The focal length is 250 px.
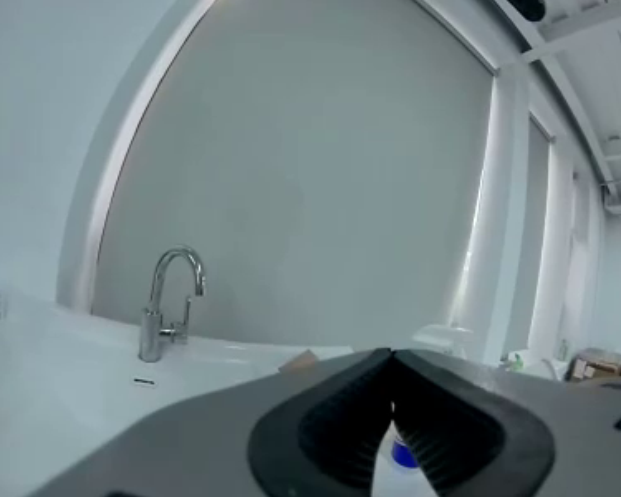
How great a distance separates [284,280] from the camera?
87.6cm

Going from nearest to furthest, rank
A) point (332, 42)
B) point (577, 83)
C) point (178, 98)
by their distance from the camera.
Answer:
point (178, 98) → point (332, 42) → point (577, 83)

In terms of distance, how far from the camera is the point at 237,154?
79.7cm

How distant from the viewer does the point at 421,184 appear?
3.442ft

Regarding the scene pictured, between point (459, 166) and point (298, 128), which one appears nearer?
point (298, 128)

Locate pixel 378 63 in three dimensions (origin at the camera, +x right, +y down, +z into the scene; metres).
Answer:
(0.255, -0.830, 0.924)

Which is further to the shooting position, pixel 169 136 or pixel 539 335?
pixel 539 335

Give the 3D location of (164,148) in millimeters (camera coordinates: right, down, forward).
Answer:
(-458, -290, 727)

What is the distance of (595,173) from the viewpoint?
5.415 feet

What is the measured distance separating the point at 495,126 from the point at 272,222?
1.481m

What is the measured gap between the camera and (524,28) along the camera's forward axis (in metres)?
0.861

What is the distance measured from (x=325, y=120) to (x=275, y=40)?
1.198 ft

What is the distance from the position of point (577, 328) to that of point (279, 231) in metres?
2.976

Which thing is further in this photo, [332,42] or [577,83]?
[577,83]

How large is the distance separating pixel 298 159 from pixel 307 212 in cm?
18.8

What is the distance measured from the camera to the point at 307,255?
89.7 cm

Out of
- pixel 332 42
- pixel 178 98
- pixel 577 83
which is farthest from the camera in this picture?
pixel 577 83

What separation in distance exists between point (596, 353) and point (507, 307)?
1.967 metres

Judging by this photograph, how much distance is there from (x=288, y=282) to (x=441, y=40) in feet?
5.085

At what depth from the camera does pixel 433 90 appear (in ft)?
3.394

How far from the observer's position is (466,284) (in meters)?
1.211

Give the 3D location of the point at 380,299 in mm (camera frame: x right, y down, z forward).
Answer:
(283, 217, 1014)

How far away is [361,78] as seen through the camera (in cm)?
90.7
